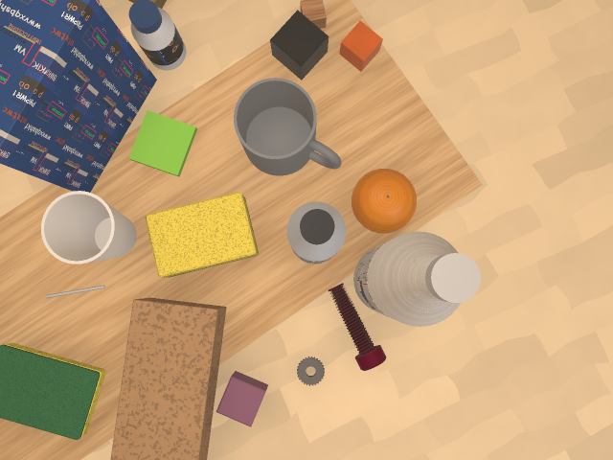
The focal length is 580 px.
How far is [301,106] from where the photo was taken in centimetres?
63.0

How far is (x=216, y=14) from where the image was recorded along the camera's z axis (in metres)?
0.68

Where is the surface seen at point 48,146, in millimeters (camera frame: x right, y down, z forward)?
(-234, -76, 524)

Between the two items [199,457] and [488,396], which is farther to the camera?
[488,396]

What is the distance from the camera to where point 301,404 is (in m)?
0.64

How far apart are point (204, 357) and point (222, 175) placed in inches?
8.13

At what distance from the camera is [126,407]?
573mm

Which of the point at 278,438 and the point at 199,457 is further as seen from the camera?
the point at 278,438

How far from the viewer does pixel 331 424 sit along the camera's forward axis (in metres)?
0.64

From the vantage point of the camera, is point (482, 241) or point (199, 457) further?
point (482, 241)

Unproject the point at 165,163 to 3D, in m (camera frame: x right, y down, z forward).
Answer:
(-0.159, -0.075, 0.651)

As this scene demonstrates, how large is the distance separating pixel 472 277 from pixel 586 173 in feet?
1.28

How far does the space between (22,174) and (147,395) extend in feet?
0.97

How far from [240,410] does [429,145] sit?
1.175 feet

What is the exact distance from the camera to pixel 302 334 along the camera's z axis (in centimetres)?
64.4

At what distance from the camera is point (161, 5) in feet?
2.20

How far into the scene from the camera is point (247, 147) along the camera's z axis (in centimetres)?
57.0
